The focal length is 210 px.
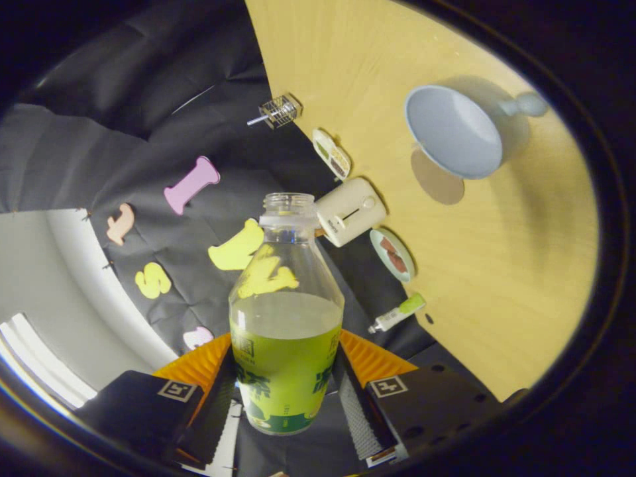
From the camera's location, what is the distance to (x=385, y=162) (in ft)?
1.354

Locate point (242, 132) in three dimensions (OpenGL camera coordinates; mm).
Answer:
(-289, 503, -734)

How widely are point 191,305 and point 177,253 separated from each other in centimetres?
30.0

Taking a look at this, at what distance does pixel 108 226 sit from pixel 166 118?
0.780m

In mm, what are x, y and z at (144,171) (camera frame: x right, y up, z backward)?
(-860, 406, -764)

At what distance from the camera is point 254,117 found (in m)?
0.722

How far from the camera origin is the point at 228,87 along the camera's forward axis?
0.685 metres

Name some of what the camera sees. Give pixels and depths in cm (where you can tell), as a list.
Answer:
- bottle (285, 318): 8.7 cm
- pale blue cup (454, 133)
- round coaster (438, 179): 29.0 cm
- cream toaster (352, 211): 47.0 cm

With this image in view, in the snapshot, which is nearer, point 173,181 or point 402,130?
point 402,130

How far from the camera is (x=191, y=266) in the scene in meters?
0.838

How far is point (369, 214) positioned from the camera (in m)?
0.476

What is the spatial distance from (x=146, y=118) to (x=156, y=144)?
0.190 meters

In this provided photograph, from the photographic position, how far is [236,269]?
841 mm

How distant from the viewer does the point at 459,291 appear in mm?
422

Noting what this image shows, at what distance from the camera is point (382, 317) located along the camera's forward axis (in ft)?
2.023

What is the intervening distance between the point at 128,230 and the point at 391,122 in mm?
1239

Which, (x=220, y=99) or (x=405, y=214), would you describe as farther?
(x=220, y=99)
